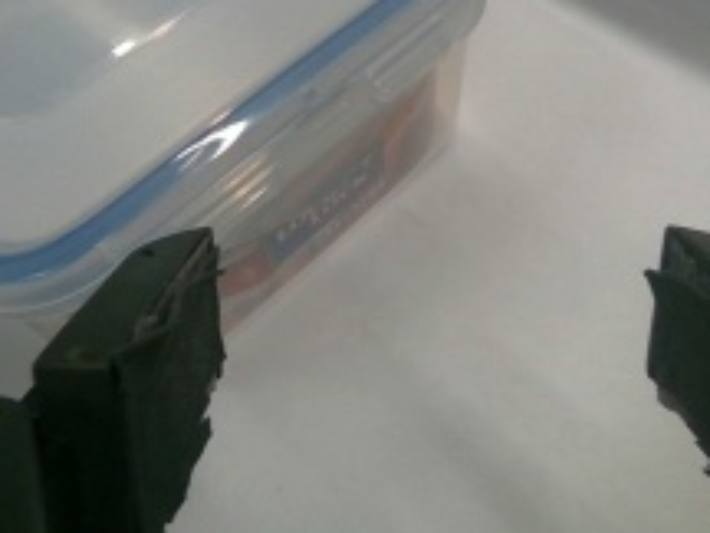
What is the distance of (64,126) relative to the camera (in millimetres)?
121

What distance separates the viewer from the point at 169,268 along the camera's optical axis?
0.09m

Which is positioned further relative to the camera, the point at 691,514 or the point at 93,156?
the point at 691,514

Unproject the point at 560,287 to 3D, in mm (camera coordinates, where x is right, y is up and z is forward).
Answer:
(50, -5, 171)

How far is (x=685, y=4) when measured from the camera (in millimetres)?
209

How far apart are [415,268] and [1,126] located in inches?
3.81

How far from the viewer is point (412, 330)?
0.17 metres

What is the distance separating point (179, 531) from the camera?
155 millimetres

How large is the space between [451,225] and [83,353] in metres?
0.12

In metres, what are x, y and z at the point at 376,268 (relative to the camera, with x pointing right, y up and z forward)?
(0.005, 0.000, 0.179)

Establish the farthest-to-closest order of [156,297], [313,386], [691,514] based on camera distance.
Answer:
[313,386], [691,514], [156,297]

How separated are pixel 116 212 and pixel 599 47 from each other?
15.2 cm

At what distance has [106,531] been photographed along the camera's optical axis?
0.07 meters

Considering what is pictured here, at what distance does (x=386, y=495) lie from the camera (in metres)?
0.15

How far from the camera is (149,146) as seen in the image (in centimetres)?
11.9

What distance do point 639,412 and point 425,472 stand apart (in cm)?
4.9

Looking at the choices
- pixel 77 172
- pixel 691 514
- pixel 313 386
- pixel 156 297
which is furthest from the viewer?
pixel 313 386

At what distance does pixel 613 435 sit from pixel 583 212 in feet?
0.19

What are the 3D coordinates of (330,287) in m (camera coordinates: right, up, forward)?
(-0.006, -0.005, 0.177)

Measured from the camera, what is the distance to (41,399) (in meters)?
0.07

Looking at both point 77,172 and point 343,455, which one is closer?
point 77,172

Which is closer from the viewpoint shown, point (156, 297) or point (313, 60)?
point (156, 297)

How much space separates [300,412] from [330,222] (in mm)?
46
